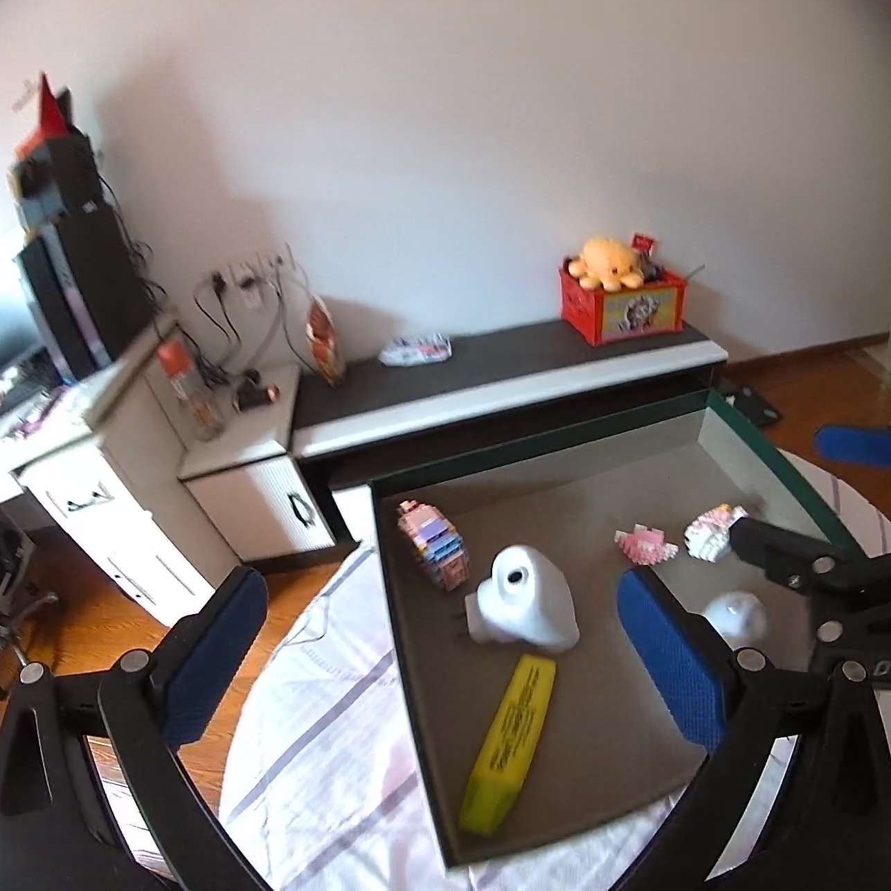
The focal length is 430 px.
In this picture, how far from the camera is the yellow marker? 6.9 inches.
In this picture, how far from the camera is the low black-and-white cabinet? 39.1 inches.
In this picture, how far from the camera is the white round toy? 6.6 inches.
In this picture, how far from the camera is the green-rimmed grey tray? 7.8 inches.
In this picture, how far from the camera is the multicolour brick model? 9.3 inches.
In this picture, how far from the camera is the yellow plush? 38.1 inches.
